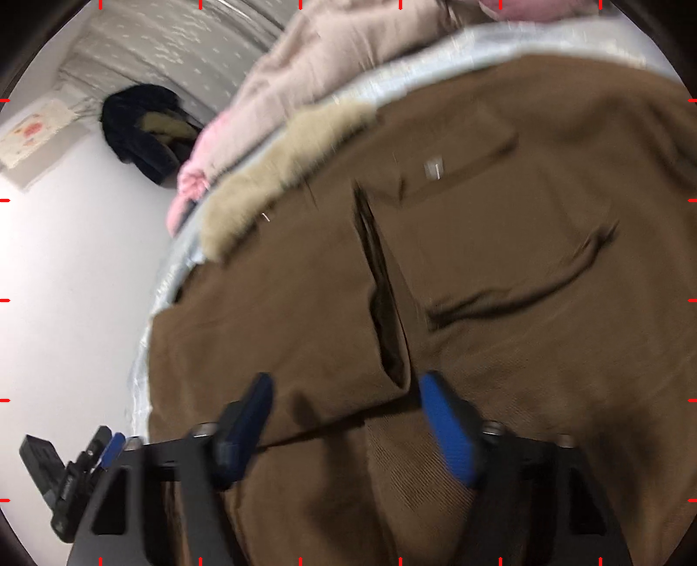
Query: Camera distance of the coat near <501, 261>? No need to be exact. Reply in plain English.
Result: 0.11 metres, roughly.
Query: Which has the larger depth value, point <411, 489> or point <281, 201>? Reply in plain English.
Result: Probably point <281, 201>.
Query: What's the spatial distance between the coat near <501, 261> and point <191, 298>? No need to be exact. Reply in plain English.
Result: It comes to 0.34 metres.
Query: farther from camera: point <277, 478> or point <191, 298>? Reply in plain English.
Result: Point <191, 298> is further.
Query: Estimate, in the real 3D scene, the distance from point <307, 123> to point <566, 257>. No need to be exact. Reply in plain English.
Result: It's about 0.28 metres.
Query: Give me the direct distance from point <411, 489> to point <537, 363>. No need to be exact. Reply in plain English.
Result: That's roughly 0.07 metres.
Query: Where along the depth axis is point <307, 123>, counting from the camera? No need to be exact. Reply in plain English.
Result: Close to 0.24 metres.
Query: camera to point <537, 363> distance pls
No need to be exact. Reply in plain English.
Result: Looks like 0.09 metres.
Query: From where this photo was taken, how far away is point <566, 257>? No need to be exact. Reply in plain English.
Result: Point <566, 257> sits about 0.09 metres away.
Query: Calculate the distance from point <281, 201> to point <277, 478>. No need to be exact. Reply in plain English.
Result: Roughly 0.25 metres.
